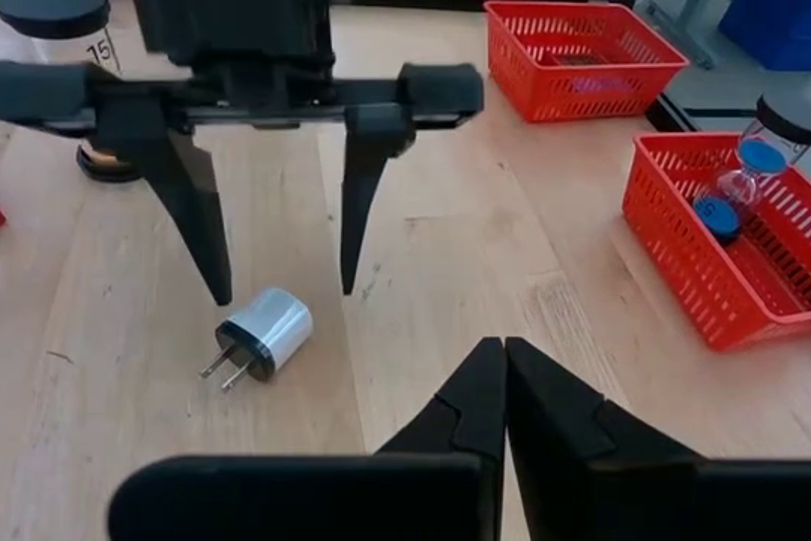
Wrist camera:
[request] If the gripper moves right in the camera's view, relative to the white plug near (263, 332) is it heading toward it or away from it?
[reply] away from it
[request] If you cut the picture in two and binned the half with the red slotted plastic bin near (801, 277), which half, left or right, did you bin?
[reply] right
